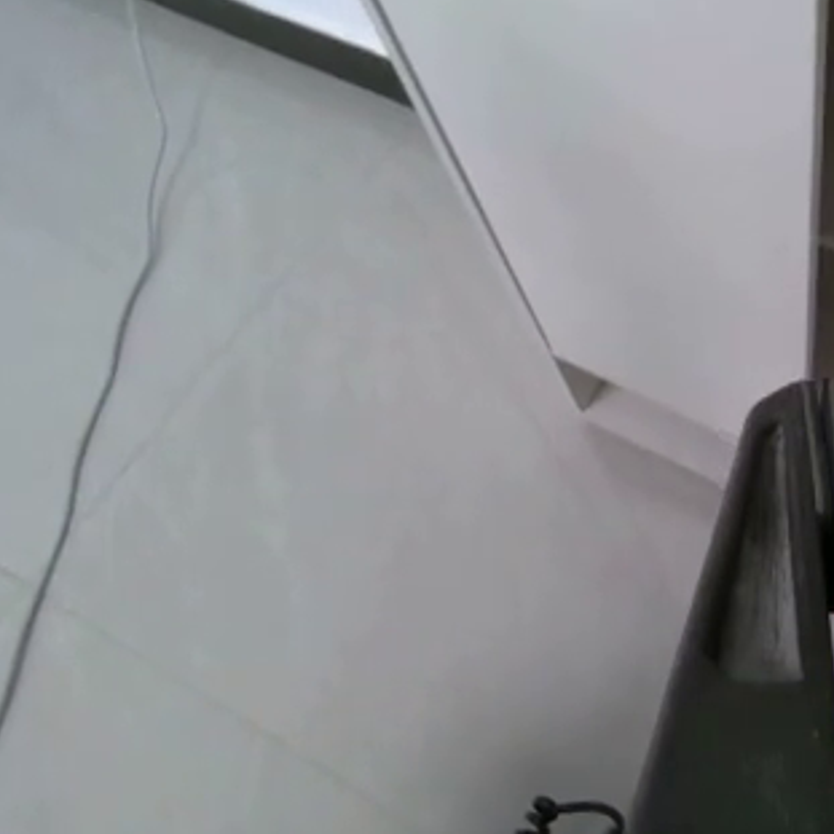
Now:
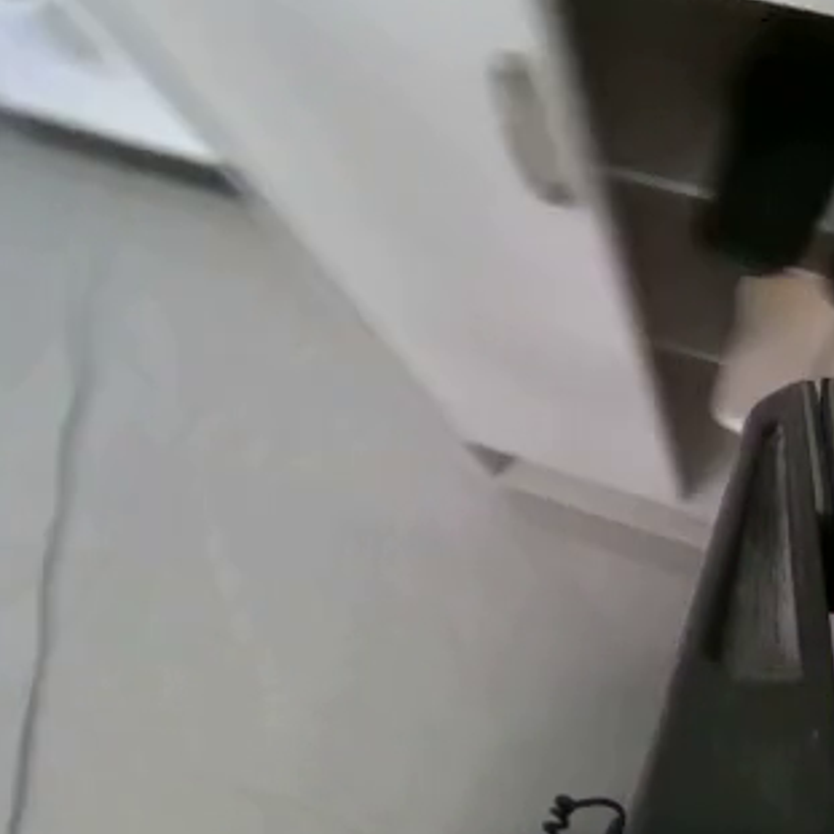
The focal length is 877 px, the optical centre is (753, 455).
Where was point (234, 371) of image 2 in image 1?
[313, 262]
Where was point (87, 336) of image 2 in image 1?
[168, 209]
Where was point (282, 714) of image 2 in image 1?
[303, 646]
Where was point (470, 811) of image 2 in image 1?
[495, 793]
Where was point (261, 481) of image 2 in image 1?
[321, 383]
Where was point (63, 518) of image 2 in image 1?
[108, 397]
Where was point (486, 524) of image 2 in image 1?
[561, 463]
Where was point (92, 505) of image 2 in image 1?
[141, 386]
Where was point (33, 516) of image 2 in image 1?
[79, 390]
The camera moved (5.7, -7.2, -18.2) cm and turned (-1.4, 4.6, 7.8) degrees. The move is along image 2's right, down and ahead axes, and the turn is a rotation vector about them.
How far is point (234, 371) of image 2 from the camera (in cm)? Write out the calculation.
In image 1: (313, 262)
Lens distortion: small
Without the rotation = (313, 262) rotated by (1.4, -4.6, -7.8) degrees = (193, 300)
Parallax in y = 300 − 371 = -71 px
Pixels from centre = 300 − 455 = -155 px
Depth = (focal length × move down − pixels from centre × move ahead) / parallax = (877 × (-7.2) − (-155) × (-18.2)) / (-71) = (-6314.4 − 2821) / (-71) = -9135.4 / (-71) = 128.7 cm
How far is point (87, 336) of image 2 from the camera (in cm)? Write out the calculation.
In image 1: (168, 209)
Lens distortion: small
Without the rotation = (168, 209) rotated by (1.4, -4.6, -7.8) degrees = (24, 262)
Parallax in y = 262 − 336 = -74 px
Pixels from centre = 262 − 455 = -193 px
Depth = (focal length × move down − pixels from centre × move ahead) / parallax = (877 × (-7.2) − (-193) × (-18.2)) / (-74) = (-6314.4 − 3512.6) / (-74) = -9827 / (-74) = 132.8 cm
